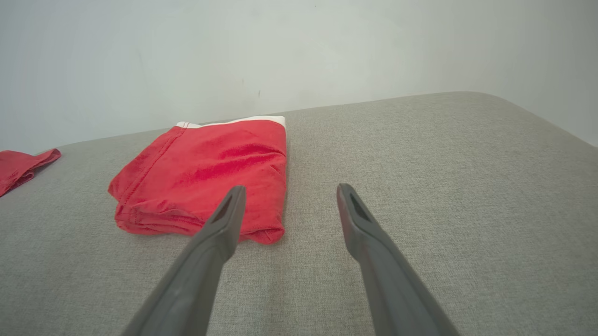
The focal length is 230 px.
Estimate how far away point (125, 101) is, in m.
0.600
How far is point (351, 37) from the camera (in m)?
0.508
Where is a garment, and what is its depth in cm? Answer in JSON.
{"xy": [169, 188], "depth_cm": 20.6}
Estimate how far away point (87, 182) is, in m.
0.307
